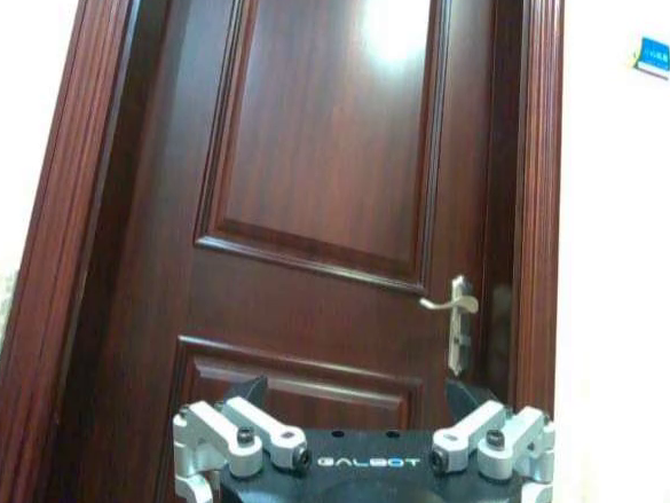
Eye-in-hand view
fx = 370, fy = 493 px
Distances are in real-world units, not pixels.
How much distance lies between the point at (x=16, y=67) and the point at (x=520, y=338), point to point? Around 87.8 cm
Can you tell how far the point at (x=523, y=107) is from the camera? Around 72.9 cm
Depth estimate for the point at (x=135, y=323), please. Around 63.6 cm
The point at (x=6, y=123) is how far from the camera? Around 55.4 cm
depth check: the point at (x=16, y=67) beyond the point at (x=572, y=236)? No
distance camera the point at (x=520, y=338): Around 65.6 cm
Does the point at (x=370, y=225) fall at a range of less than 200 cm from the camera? Yes
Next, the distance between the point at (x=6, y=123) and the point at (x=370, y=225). Around 58.8 cm
